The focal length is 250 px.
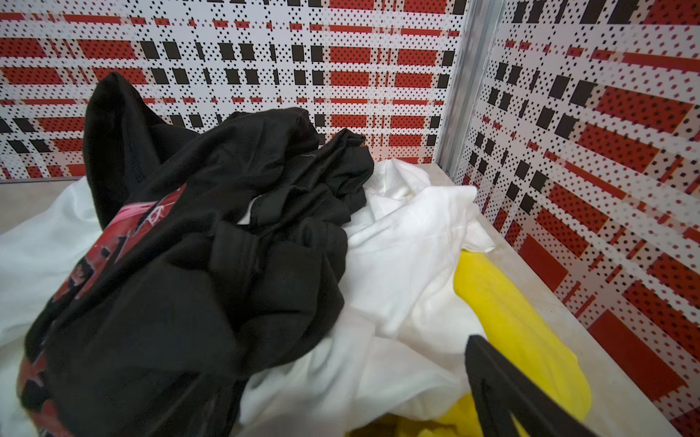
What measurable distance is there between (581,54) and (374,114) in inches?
11.45

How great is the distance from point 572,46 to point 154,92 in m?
0.588

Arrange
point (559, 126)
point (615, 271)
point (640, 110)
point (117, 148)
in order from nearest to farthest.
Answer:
point (117, 148), point (640, 110), point (615, 271), point (559, 126)

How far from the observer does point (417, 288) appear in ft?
0.499

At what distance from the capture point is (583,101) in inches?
10.50

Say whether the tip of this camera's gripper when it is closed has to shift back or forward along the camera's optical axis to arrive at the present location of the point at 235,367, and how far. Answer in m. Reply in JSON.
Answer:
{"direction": "back", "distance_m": 0.017}

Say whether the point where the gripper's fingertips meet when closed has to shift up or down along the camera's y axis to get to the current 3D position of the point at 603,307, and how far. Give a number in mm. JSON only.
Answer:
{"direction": "down", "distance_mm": 43}

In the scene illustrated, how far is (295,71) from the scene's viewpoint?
0.414 metres

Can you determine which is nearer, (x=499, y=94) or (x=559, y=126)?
(x=559, y=126)

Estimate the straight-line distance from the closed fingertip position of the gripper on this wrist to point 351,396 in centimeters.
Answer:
2.1

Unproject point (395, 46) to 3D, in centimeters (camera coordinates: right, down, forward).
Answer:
(6.7, -26.1, 40.8)

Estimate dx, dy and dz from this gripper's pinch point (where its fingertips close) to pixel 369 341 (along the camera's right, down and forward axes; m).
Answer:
(0.008, 0.006, 0.021)

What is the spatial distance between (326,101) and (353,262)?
1.218 feet

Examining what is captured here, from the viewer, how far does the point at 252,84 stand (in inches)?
16.45

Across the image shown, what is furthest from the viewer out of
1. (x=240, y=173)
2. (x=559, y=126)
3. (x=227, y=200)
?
(x=559, y=126)

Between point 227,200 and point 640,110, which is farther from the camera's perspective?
point 640,110

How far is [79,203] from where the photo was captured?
0.194 metres

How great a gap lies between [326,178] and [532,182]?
0.299 meters

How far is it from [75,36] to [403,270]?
541 millimetres

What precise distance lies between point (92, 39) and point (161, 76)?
8.5 centimetres

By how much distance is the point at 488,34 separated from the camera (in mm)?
385

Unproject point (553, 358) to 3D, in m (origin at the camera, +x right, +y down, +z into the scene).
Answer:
(0.122, 0.083, 0.150)

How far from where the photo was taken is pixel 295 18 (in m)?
0.372

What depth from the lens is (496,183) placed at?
0.404 metres

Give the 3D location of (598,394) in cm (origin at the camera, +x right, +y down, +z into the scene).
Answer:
(18.5, 13.0, 18.6)

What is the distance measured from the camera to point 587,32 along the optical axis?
258 millimetres
